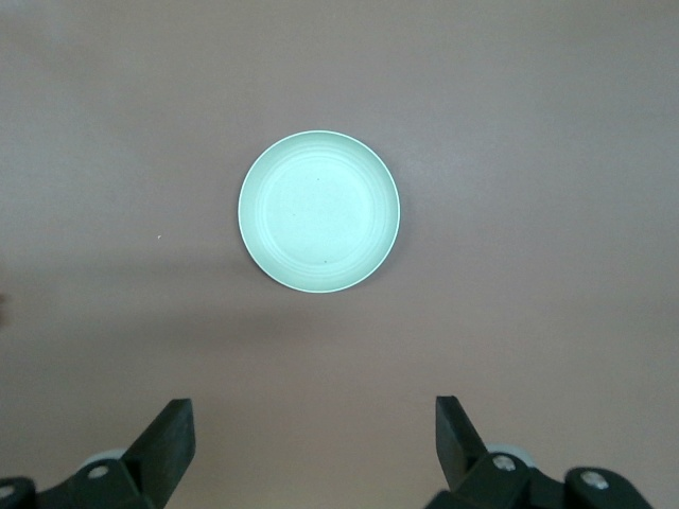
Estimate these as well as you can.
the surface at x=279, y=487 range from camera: 0.637 metres
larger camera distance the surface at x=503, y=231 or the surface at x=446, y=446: the surface at x=503, y=231
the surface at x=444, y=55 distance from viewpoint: 0.572 metres
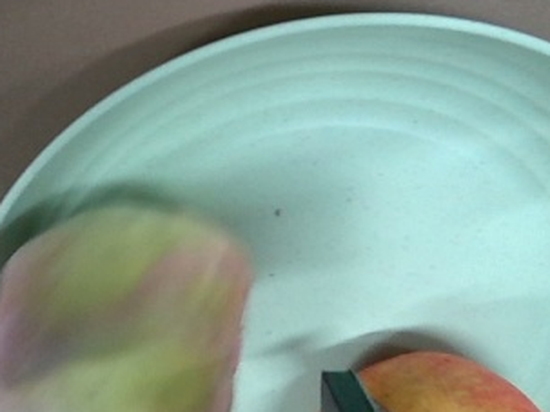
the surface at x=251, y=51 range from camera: 0.168 metres
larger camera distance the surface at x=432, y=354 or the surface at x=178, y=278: the surface at x=432, y=354
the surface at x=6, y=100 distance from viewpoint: 0.184 metres
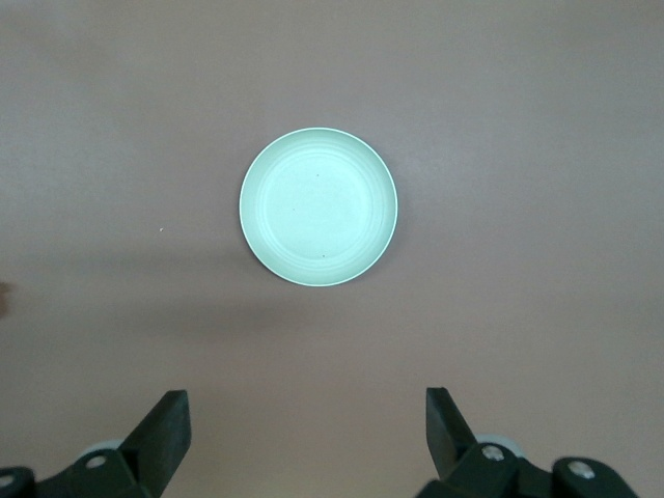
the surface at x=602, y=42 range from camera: 0.574 metres
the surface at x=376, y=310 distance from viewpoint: 0.611 metres
